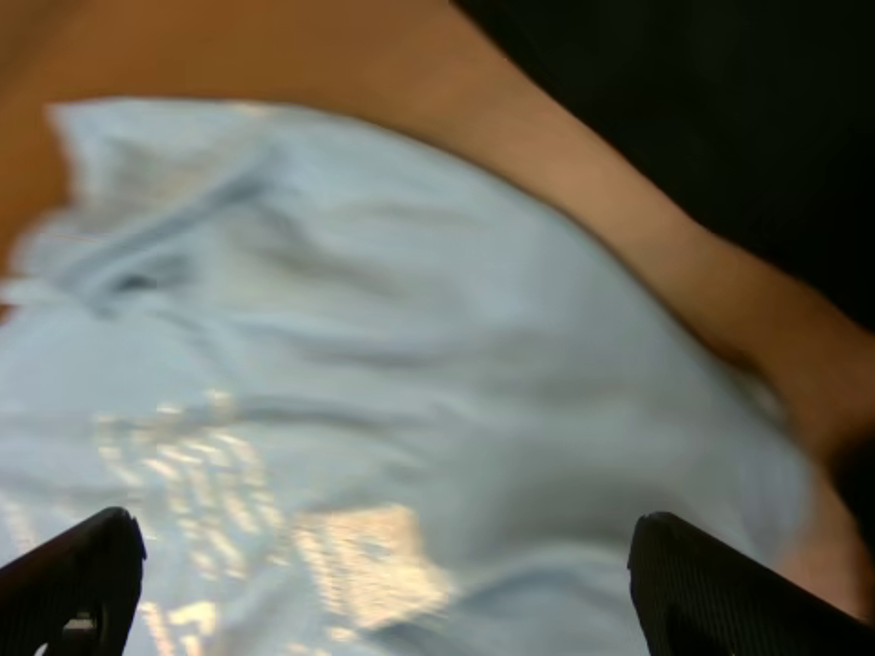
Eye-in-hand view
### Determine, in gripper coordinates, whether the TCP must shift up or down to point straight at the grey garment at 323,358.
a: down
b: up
a

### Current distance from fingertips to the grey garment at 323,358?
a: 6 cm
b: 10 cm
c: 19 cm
c

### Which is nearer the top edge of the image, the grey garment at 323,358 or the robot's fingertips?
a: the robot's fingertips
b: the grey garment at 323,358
b

